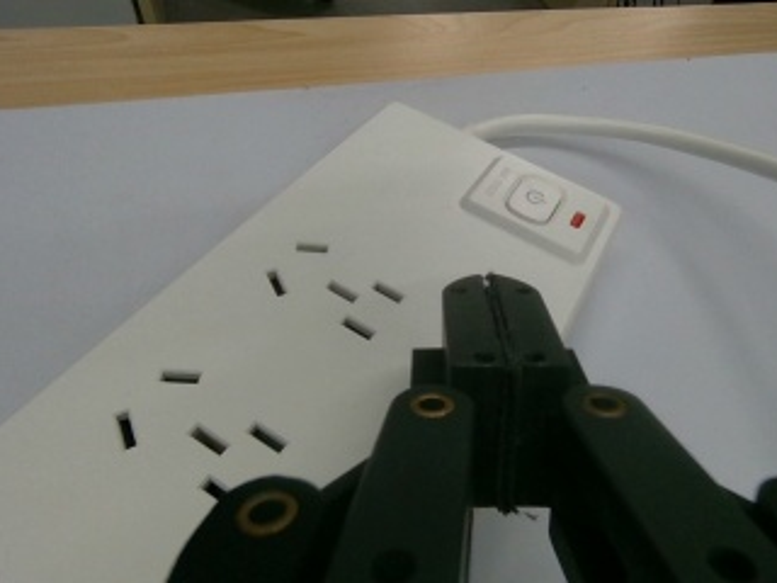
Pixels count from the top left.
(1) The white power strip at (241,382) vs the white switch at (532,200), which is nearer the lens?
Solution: the white power strip
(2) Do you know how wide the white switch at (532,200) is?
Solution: 1.3 centimeters
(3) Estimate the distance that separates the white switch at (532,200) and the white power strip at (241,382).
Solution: 9.3 centimeters
